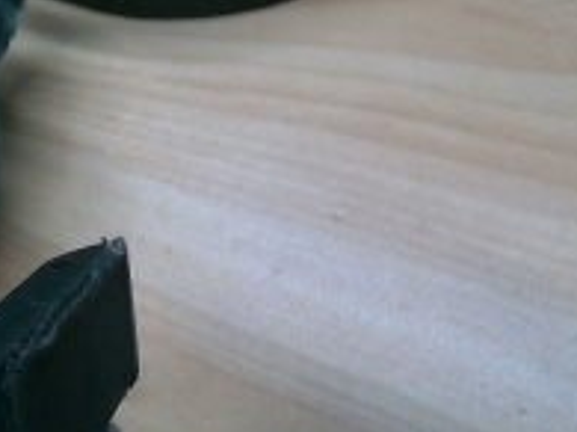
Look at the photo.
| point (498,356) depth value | 5.3 in |
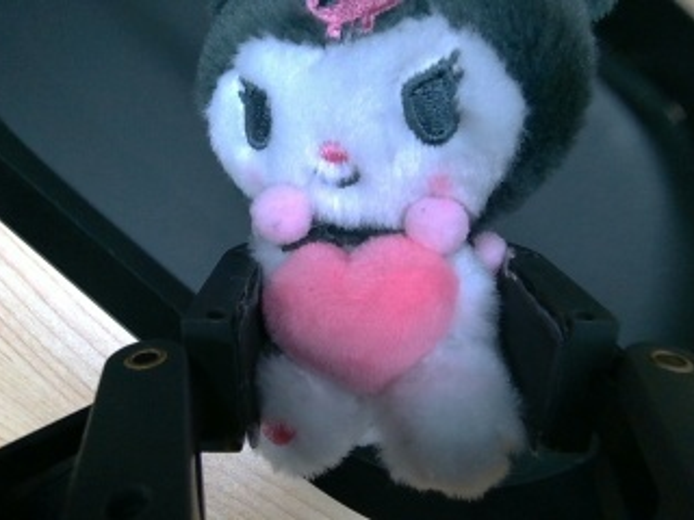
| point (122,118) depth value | 5.9 in |
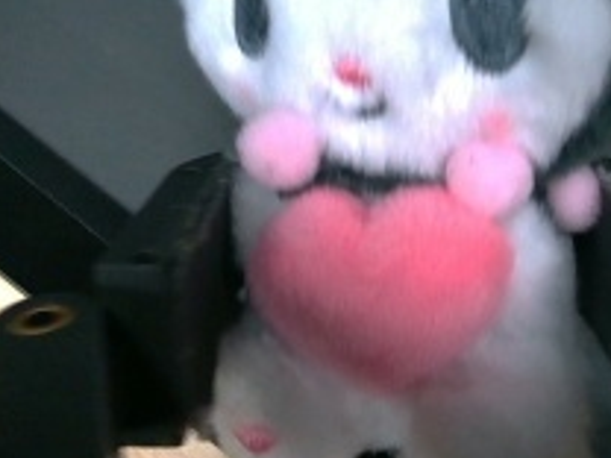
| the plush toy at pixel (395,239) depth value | 2.7 in |
